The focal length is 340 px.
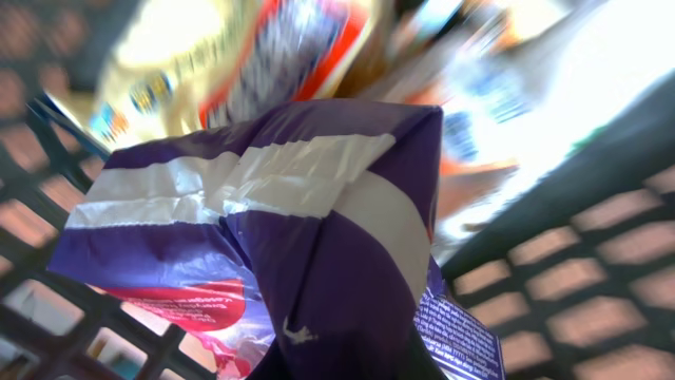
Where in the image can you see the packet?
(348, 211)

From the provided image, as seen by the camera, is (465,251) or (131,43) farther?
(465,251)

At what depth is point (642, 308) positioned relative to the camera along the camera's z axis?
0.137 m

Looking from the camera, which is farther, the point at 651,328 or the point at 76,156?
the point at 76,156

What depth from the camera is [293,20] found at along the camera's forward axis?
125 millimetres

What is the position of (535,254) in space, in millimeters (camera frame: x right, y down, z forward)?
(105, 34, 182)

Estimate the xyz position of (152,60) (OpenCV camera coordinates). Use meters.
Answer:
(-0.082, -0.058, 0.150)

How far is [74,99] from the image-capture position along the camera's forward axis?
15.9 cm

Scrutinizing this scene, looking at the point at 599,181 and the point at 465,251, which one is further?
the point at 465,251

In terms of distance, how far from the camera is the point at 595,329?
144 mm

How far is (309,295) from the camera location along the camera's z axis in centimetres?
7.3

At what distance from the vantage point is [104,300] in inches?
5.95

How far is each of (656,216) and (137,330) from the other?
242mm

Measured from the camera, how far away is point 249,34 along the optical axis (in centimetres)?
13.4

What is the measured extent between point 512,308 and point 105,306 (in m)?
0.194

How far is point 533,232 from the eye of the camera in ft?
0.618

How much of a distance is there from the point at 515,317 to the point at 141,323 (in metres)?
0.182
